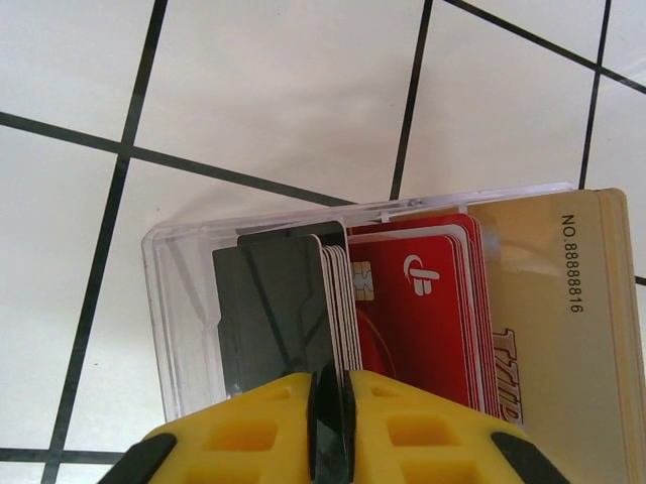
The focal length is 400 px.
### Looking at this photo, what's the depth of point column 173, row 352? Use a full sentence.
Relative to the camera, point column 173, row 352 sits at a depth of 0.135 meters.

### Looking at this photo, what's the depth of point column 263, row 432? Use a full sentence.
Relative to the camera, point column 263, row 432 sits at a depth of 0.070 meters.

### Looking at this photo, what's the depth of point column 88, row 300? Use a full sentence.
Relative to the camera, point column 88, row 300 sits at a depth of 0.127 meters.

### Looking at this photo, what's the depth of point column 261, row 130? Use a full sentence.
Relative to the camera, point column 261, row 130 sits at a depth of 0.145 meters.

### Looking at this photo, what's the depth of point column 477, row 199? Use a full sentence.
Relative to the camera, point column 477, row 199 sits at a depth of 0.172 meters.

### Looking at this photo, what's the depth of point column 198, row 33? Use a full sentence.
Relative to the camera, point column 198, row 33 sits at a depth of 0.138 meters.

